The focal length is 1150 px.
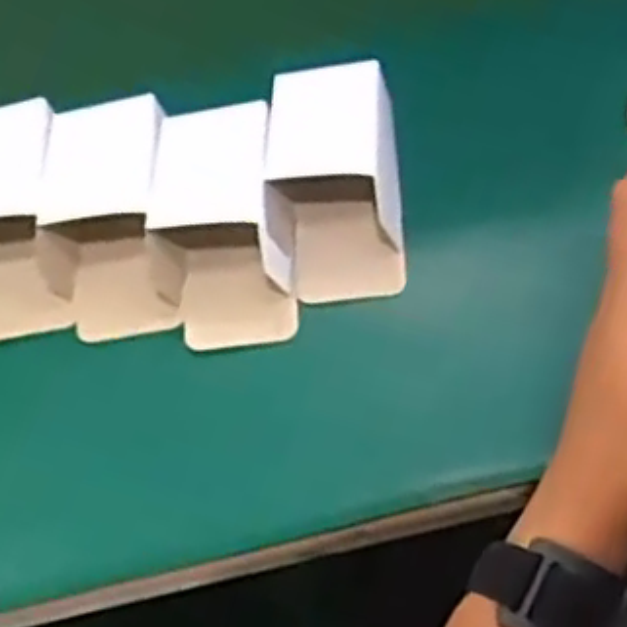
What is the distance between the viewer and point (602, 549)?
0.418 m

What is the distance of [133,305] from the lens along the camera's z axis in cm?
67.8

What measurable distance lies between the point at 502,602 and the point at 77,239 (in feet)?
1.211

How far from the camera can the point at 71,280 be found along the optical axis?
689mm

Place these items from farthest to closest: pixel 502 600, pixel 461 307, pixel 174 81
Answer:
pixel 174 81, pixel 461 307, pixel 502 600

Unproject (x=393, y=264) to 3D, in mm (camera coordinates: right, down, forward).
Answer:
(46, -28, 660)

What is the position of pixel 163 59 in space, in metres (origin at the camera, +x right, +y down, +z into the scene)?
(-0.200, -0.340, 1.550)

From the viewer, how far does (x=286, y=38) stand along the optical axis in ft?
4.901

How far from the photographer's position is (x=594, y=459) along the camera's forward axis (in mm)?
427

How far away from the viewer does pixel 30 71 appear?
5.182 ft

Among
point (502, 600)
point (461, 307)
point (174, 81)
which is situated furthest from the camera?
point (174, 81)

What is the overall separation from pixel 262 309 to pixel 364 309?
0.058 m

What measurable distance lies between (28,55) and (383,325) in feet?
3.414

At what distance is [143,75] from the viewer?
61.94 inches

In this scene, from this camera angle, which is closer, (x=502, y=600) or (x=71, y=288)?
(x=502, y=600)

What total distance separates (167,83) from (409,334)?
98.8cm

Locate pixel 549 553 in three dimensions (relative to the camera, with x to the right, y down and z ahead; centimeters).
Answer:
(8.5, 8.6, 41.3)

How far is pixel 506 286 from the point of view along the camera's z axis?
2.133ft

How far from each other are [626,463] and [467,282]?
0.802 feet

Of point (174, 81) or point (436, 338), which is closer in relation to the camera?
point (436, 338)

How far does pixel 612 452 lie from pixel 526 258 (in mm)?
237

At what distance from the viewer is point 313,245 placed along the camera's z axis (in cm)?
68.5
